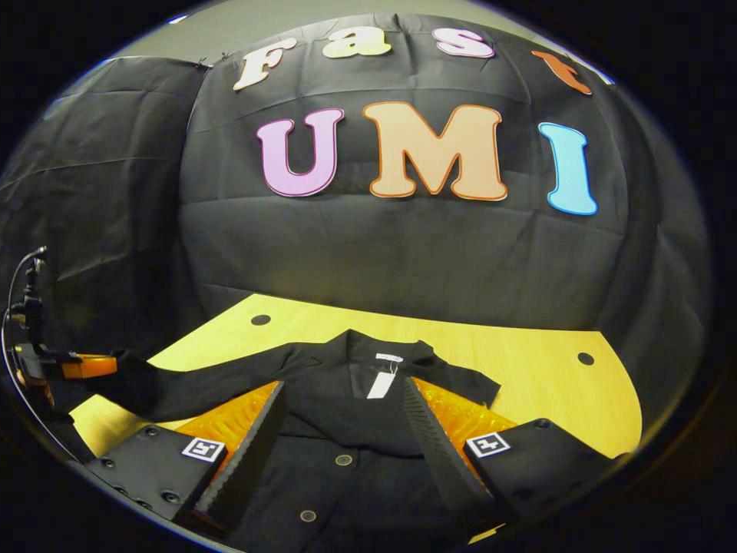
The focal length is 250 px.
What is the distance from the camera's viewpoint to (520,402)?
0.338 metres

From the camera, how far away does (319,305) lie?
74.1 centimetres

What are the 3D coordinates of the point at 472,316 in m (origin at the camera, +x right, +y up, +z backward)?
(0.291, -0.116, -0.654)

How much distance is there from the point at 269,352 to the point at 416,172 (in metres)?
0.593

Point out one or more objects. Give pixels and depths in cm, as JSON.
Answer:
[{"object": "white tag", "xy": [381, 382], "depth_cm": 41.3}]

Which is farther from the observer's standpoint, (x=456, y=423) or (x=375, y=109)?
(x=375, y=109)

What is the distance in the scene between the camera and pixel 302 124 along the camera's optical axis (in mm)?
615

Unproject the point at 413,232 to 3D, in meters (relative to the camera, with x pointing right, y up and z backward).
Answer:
(0.118, 0.131, -0.644)

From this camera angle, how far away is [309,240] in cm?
73.3

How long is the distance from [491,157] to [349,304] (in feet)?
2.035

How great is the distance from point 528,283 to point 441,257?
0.258 m

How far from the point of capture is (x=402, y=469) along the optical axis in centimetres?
23.0

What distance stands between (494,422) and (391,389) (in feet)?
1.105

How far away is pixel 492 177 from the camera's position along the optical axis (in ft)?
1.774

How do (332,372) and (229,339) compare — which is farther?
(229,339)

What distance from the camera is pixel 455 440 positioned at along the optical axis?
75 mm

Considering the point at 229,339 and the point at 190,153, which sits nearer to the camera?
the point at 229,339

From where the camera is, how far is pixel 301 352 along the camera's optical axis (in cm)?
48.4
